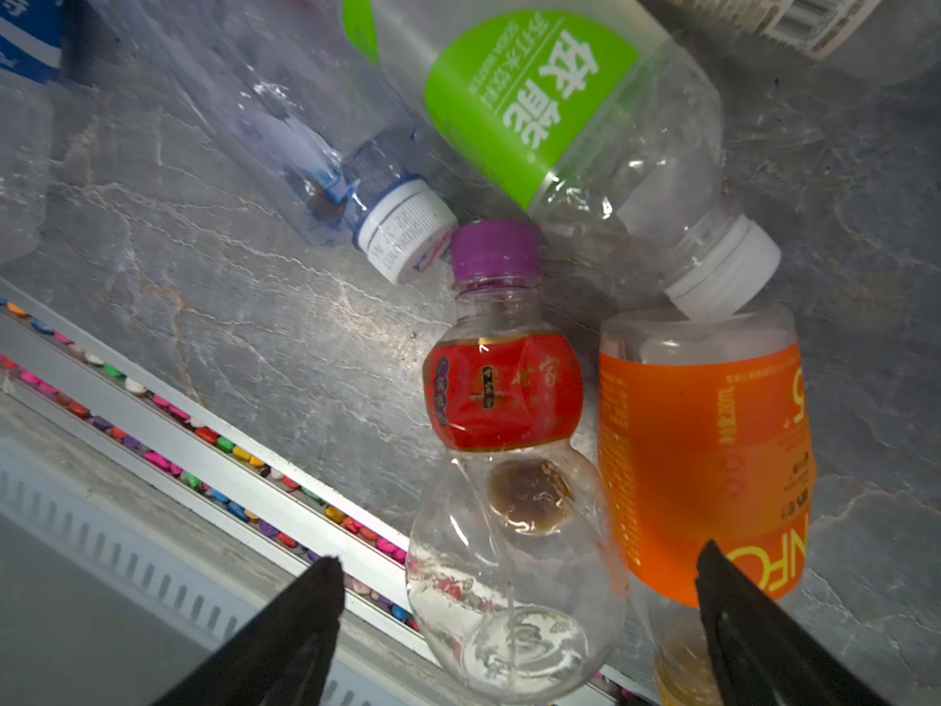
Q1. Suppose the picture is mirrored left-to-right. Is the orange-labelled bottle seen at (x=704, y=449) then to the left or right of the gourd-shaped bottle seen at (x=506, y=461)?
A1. left

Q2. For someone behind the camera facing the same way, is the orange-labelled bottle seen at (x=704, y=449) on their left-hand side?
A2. no

